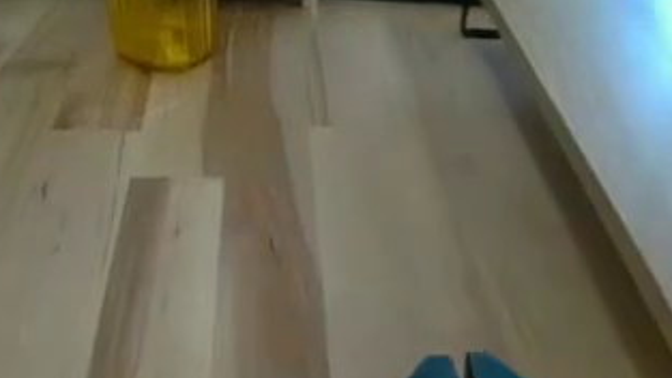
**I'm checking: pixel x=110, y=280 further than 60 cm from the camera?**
No.

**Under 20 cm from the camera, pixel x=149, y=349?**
No.

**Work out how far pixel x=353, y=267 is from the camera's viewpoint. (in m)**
~0.306 m.

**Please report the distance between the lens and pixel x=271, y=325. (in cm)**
~27.7 cm.

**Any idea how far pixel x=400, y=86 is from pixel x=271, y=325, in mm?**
~208 mm.

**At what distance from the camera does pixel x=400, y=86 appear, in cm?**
~43.7 cm.

